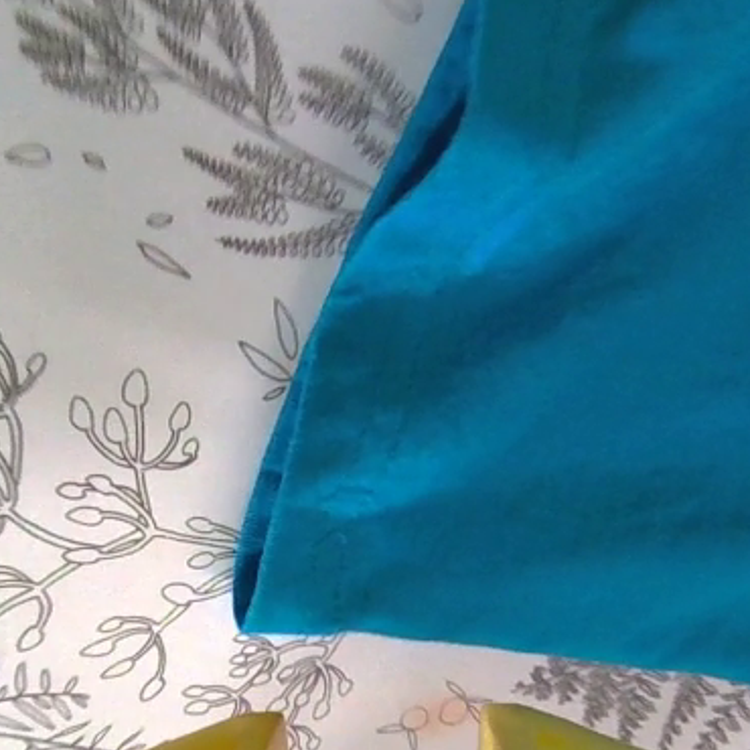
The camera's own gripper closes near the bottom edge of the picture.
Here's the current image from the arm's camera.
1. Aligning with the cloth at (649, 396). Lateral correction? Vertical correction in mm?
54 right / 14 up
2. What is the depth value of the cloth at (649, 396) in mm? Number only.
158
